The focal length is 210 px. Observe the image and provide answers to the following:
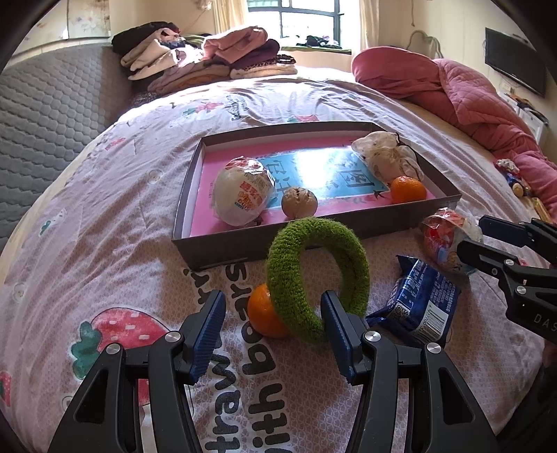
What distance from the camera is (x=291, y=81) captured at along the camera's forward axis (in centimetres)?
66.6

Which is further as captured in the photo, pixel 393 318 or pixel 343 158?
pixel 343 158

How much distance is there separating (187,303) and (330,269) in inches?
4.47

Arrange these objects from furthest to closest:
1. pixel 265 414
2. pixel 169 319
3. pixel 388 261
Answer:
pixel 388 261 → pixel 169 319 → pixel 265 414

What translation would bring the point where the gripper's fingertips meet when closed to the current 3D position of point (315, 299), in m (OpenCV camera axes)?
(0.029, 0.008, 0.016)

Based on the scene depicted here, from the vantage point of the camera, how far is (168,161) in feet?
0.978

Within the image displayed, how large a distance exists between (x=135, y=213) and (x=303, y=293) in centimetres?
22.7

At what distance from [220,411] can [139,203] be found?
0.248 m

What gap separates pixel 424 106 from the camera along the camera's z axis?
56.3 cm

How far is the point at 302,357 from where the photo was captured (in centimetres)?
12.0

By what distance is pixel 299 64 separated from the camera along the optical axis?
205.1 centimetres

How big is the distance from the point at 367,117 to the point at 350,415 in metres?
0.544

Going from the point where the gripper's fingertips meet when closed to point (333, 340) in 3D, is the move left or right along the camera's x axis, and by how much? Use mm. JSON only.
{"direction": "right", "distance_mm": 27}

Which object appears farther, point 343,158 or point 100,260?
point 343,158

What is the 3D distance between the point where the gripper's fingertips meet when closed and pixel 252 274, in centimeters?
3.9

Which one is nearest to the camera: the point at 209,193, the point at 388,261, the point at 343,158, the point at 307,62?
the point at 388,261

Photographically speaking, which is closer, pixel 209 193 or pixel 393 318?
pixel 393 318

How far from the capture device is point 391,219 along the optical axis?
0.566ft

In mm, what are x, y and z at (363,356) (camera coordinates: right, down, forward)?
(34, 46, 69)

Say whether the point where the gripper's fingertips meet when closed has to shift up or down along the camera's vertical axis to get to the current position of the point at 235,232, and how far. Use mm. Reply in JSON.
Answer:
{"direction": "up", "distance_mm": 40}

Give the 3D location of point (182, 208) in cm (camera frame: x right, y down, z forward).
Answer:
(-8.7, -2.9, 18.7)

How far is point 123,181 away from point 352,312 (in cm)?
36.4

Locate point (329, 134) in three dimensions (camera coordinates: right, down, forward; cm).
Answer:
(9.1, -17.6, 32.5)

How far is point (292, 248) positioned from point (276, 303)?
3.0cm

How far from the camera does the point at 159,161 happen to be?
0.296 metres

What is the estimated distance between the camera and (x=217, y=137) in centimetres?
30.2

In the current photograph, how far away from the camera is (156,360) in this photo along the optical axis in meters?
0.060
